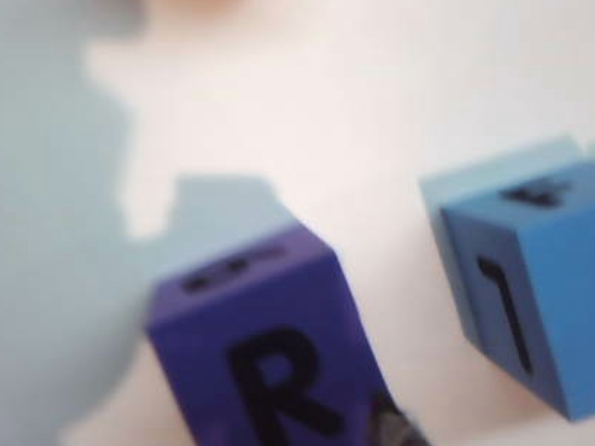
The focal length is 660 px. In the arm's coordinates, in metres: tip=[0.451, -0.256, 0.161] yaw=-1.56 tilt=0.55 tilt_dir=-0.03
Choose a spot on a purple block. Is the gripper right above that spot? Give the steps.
Purple block: pixel (265, 356)
Where the gripper would land: (181, 317)
Gap right in the picture ≈ 0.020 m
Gap up in the picture ≈ -0.009 m
Picture right, in the arm's axes = (cos(yaw), sin(yaw)) = (cos(-1.56), sin(-1.56)) = (0.011, -1.000)
Picture up, in the arm's axes = (-sin(yaw), cos(yaw)) = (1.000, 0.011)
Move = gap right × picture right + gap up × picture up = 0.020 × (0.011, -1.000) + (-0.009) × (1.000, 0.011) = (-0.009, -0.020) m
Goal = tip + move = (0.451, -0.256) + (-0.009, -0.020) = (0.442, -0.276) m
Distance to move = √((-0.009)² + (-0.020)²) = 0.022 m
Lined up (within 0.02 m)? 0.022 ≥ 0.02, so no
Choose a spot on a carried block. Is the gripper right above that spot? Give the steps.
Carried block: pixel (570, 253)
Where the gripper would land: (181, 317)
Gap right in the picture ≈ 0.095 m
Gap up in the picture ≈ 0.018 m
Picture right, in the arm's axes = (cos(yaw), sin(yaw)) = (cos(-1.56), sin(-1.56)) = (0.011, -1.000)
Picture up, in the arm's axes = (-sin(yaw), cos(yaw)) = (1.000, 0.011)
Move = gap right × picture right + gap up × picture up = 0.095 × (0.011, -1.000) + 0.018 × (1.000, 0.011) = (0.019, -0.095) m
Goal = tip + move = (0.451, -0.256) + (0.019, -0.095) = (0.470, -0.351) m
Distance to move = √(0.019² + (-0.095)²) = 0.097 m
Lined up (within 0.02 m)? 0.097 ≥ 0.02, so no
